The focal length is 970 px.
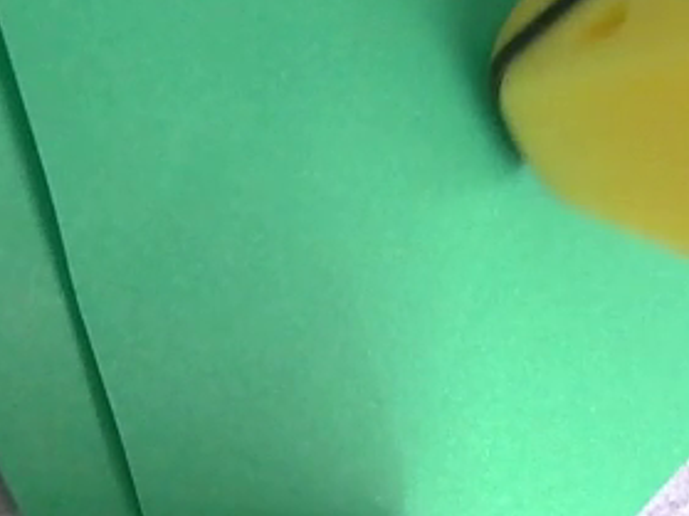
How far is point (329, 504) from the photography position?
88mm

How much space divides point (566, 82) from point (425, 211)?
0.060 ft

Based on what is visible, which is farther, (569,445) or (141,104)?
(569,445)

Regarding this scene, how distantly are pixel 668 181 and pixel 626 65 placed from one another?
12 mm

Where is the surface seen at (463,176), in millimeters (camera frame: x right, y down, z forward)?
(12, -8, 95)

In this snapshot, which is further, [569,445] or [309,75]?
[569,445]

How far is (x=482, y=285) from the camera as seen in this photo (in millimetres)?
98

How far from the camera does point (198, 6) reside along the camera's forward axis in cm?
7.6

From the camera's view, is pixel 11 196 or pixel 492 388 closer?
pixel 11 196

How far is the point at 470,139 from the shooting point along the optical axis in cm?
9.5

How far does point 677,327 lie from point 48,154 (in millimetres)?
83

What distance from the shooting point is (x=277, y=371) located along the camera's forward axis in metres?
0.08

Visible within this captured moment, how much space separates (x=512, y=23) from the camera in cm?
9.4

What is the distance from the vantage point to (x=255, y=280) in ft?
0.27

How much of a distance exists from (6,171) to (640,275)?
75 millimetres

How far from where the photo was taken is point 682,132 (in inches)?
2.99

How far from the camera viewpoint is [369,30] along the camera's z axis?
0.09 m

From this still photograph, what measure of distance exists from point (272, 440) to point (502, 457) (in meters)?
0.03

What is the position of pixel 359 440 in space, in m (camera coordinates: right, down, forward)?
(0.001, 0.017, 0.090)

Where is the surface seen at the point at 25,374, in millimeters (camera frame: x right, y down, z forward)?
(-23, 8, 71)
